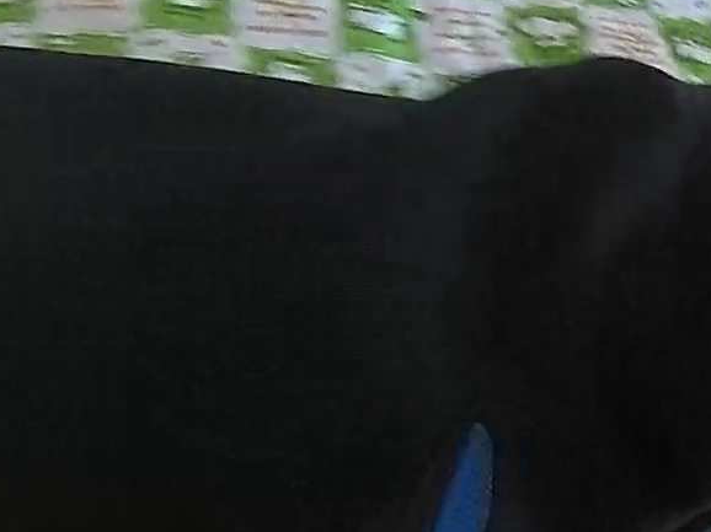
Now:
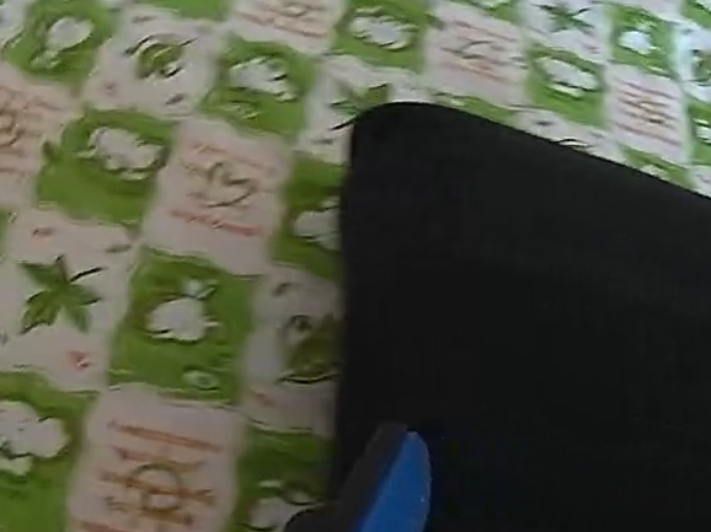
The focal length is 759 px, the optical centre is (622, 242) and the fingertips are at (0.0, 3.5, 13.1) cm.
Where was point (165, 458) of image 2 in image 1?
out of view
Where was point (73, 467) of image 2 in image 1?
out of view
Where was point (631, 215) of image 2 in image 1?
[106, 111]
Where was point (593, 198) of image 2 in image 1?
[71, 101]
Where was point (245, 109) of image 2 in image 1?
out of view
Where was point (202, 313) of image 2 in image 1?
out of view
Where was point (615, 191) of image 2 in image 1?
[111, 86]
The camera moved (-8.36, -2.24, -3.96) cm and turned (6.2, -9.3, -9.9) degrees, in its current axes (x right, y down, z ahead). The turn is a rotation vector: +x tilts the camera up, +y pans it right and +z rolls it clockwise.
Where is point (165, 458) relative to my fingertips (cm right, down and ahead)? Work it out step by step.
Match in image 1: out of view, so can't triangulate
Depth: about 16.3 cm
Right of the camera: about -11.7 cm
Down from the camera: about 5.5 cm
Offset = (right, down, depth) - fingertips = (-11.7, 5.5, 16.3) - (0.0, 3.5, 13.1) = (-11.7, 2.0, 3.2) cm
Between the fingers? no
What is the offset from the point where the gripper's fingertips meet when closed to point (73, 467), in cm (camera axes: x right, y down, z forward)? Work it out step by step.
Match in image 1: out of view, so can't triangulate
Depth: about 14.7 cm
Right of the camera: about -13.7 cm
Down from the camera: about 5.6 cm
Offset = (right, down, depth) - fingertips = (-13.7, 5.6, 14.7) - (0.0, 3.5, 13.1) = (-13.7, 2.1, 1.6) cm
Between the fingers? no
